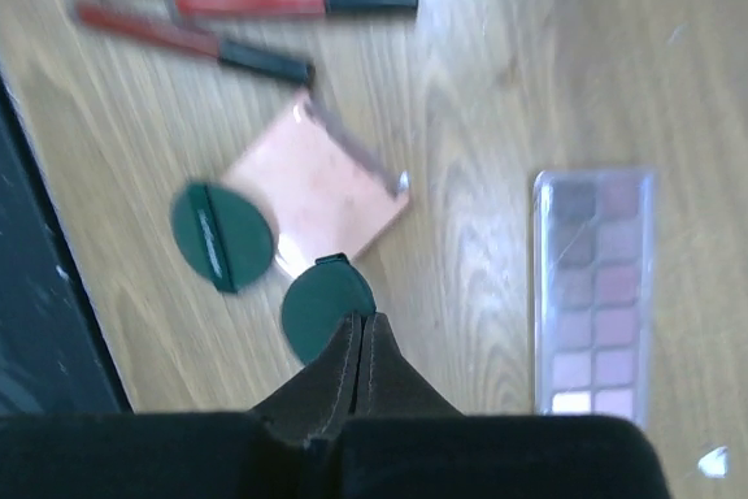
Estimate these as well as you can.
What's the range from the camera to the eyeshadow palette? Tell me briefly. 0.232 m.
